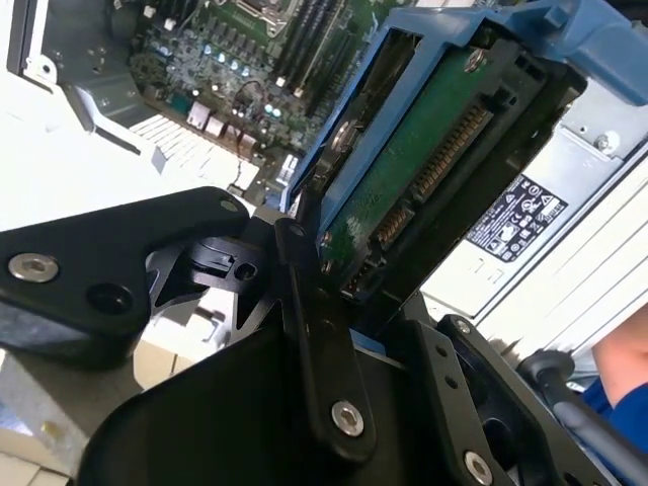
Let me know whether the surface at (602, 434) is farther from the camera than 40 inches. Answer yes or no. no
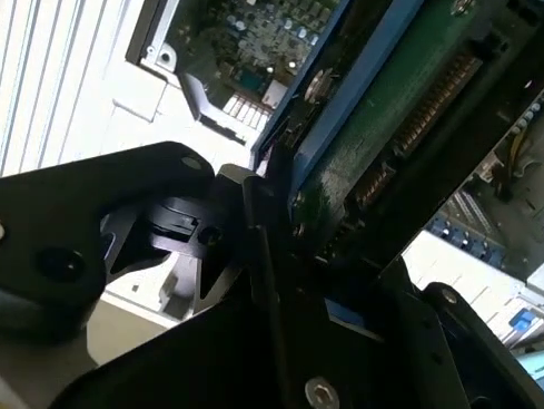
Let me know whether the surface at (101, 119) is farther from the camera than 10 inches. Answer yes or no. yes
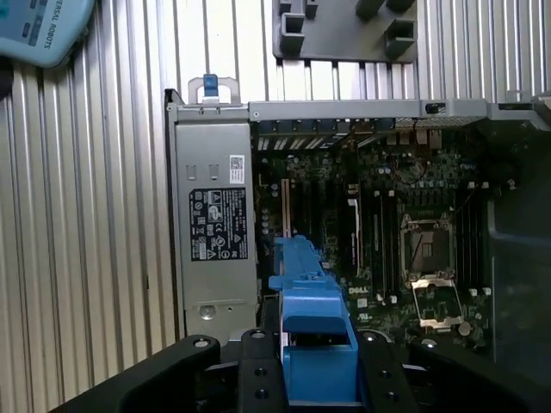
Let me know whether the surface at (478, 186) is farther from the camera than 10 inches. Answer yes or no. yes
